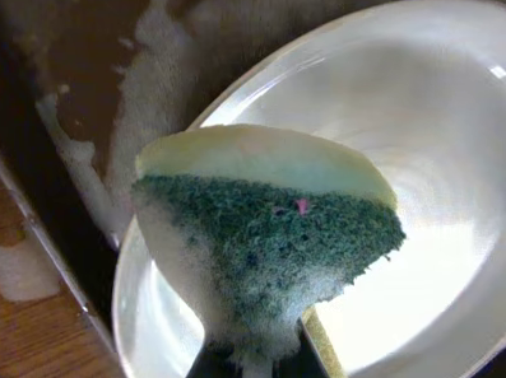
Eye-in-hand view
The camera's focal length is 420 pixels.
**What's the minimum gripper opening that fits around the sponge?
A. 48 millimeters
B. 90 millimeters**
A

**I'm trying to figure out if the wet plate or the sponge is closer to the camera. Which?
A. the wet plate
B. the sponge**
B

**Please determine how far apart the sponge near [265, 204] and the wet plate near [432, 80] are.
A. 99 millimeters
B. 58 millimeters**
A

